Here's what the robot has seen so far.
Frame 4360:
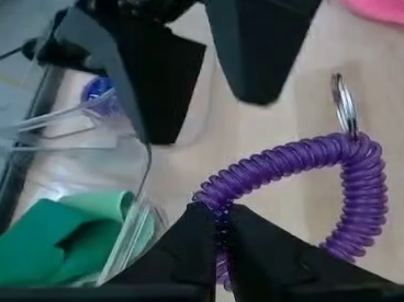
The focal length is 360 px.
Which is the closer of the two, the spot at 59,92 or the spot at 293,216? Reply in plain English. The spot at 293,216 is nearer.
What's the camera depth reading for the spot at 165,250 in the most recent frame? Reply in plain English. Close to 7.0 centimeters.
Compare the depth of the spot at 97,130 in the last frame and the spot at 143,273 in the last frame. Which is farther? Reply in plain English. The spot at 97,130 in the last frame is the farther one.
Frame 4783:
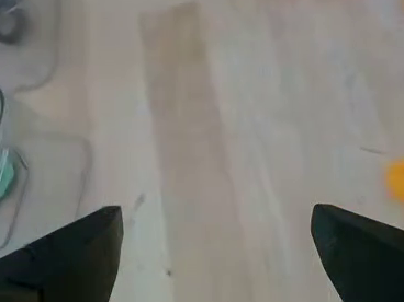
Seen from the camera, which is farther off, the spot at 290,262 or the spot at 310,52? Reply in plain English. That's the spot at 310,52.
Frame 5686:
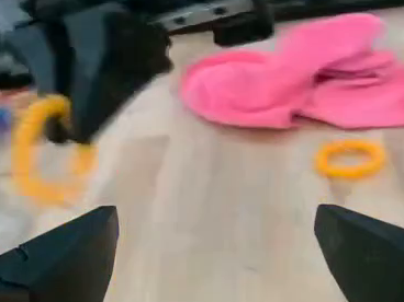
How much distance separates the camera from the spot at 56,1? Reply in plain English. It's about 19.3 centimeters away.
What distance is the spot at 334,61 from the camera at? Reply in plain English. The spot at 334,61 sits about 36.7 centimeters away.
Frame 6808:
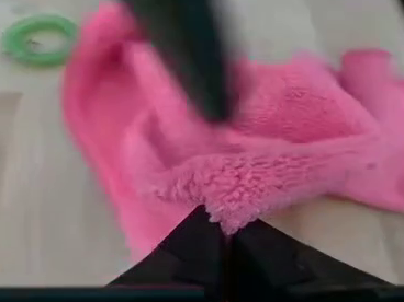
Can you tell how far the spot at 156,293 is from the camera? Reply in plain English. That's 3.2 centimeters.
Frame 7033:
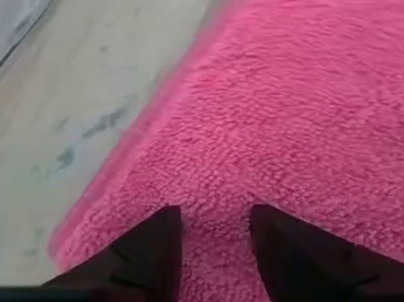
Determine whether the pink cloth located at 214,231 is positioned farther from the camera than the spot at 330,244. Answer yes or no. yes
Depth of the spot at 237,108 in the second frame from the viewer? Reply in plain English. Roughly 25.5 centimeters from the viewpoint.
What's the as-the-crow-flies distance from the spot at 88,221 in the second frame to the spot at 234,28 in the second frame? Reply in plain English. approx 22.3 centimeters
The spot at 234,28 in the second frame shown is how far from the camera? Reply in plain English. 27.4 centimeters or so.
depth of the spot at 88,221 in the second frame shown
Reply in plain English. It's roughly 8.7 centimeters from the lens.
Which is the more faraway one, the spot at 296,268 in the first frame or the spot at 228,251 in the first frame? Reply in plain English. The spot at 228,251 in the first frame is the more distant one.
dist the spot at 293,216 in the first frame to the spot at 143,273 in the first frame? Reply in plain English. Around 19.0 centimeters.
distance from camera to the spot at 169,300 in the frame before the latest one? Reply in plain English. Its depth is about 3.2 centimeters.
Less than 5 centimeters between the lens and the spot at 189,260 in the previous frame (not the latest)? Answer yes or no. no
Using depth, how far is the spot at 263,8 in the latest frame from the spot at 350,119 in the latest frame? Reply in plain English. Roughly 4.8 centimeters in a straight line.
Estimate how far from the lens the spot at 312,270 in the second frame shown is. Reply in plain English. 21.1 centimeters.
